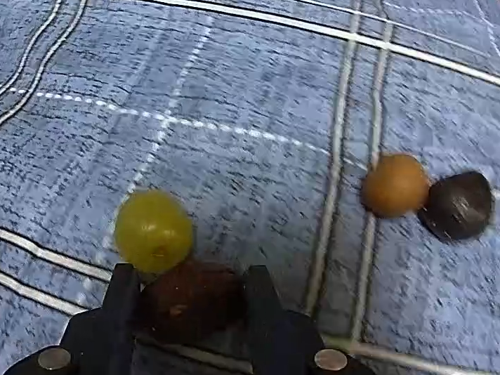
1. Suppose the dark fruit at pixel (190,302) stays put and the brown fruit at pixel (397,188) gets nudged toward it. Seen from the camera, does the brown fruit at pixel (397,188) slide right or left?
left
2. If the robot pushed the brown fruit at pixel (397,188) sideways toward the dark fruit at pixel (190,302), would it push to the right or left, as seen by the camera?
left
